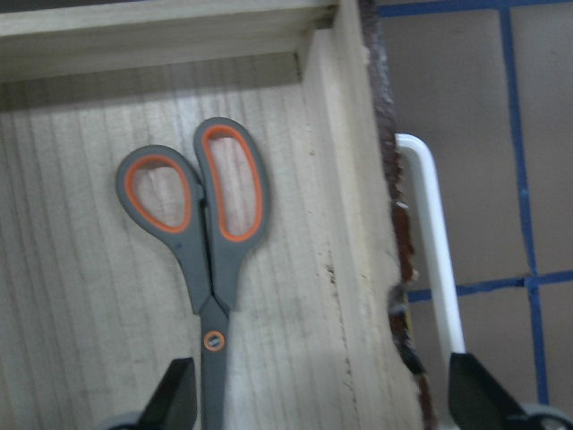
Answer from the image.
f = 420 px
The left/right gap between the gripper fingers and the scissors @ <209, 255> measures 2 in left.
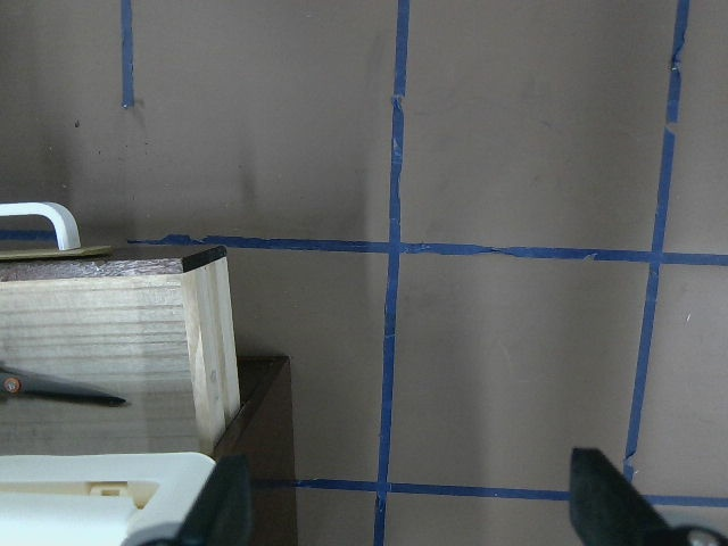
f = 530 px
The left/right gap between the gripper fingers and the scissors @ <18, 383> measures 10 in left.
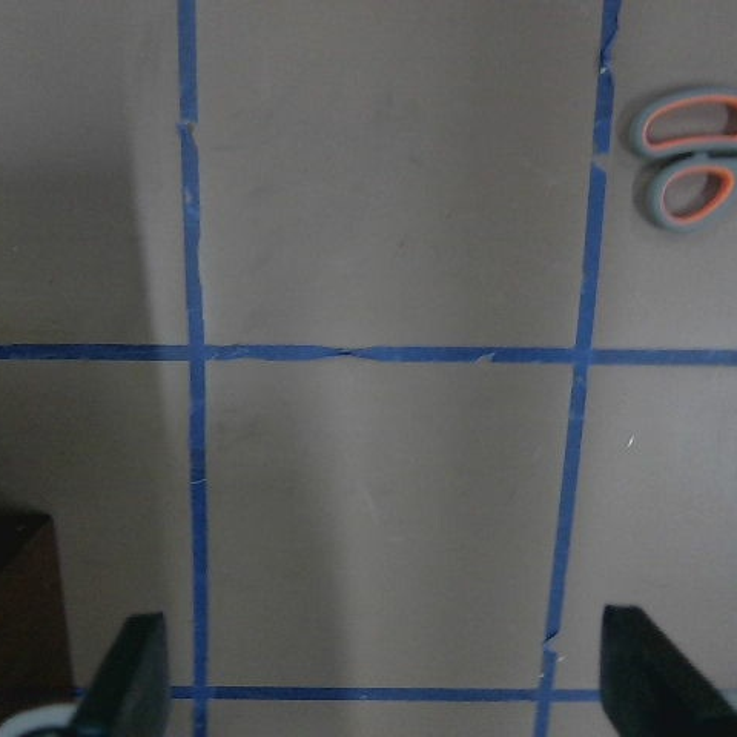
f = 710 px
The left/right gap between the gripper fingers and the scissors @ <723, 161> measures 8 in right.
